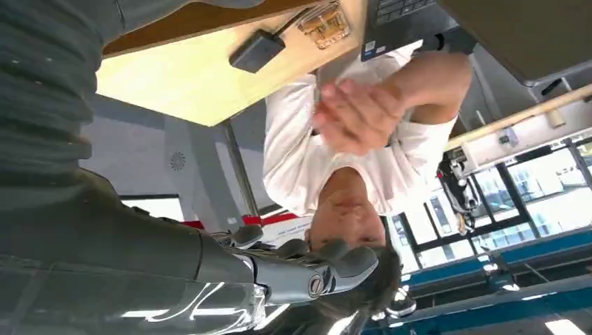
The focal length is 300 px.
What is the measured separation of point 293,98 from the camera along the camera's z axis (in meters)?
0.626

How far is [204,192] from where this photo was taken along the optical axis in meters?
1.377

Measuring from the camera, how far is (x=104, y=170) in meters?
2.440

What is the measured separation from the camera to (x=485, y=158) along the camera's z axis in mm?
2530

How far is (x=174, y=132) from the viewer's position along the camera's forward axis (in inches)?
56.41
